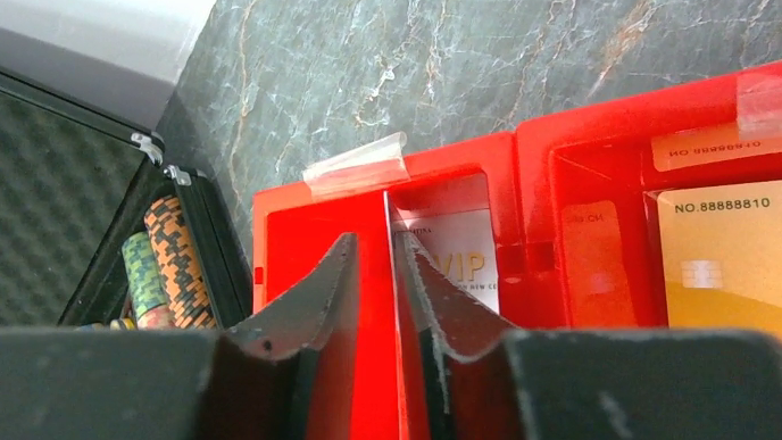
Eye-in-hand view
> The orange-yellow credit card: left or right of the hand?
Right
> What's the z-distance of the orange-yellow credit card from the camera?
Approx. 14.4 centimetres
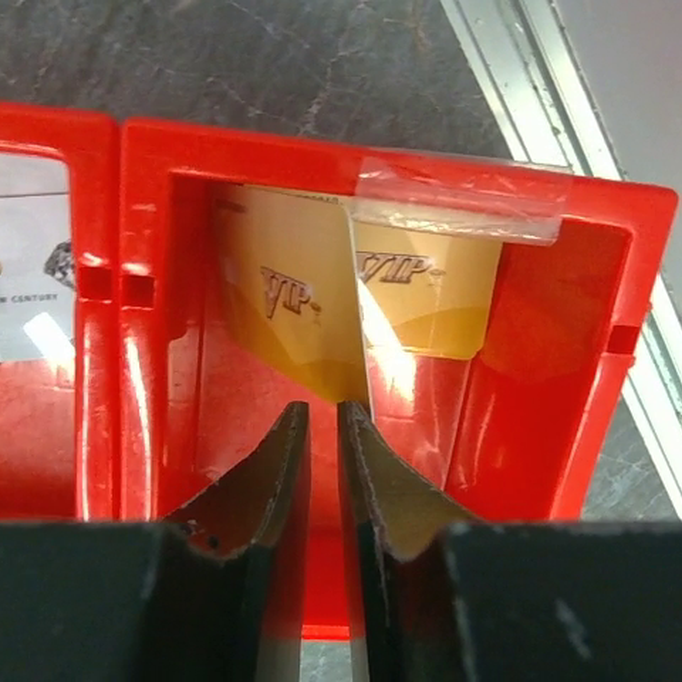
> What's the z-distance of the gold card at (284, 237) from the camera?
Approx. 14.7 centimetres
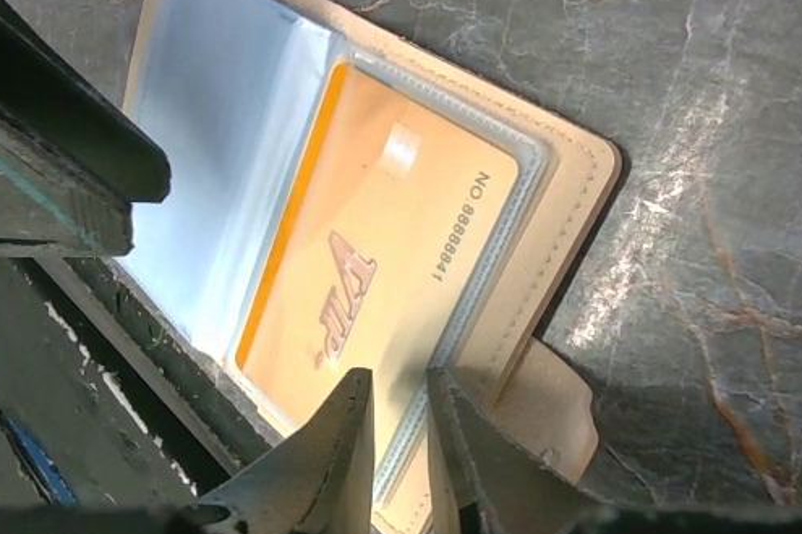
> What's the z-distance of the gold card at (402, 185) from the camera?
Approx. 15.2 centimetres
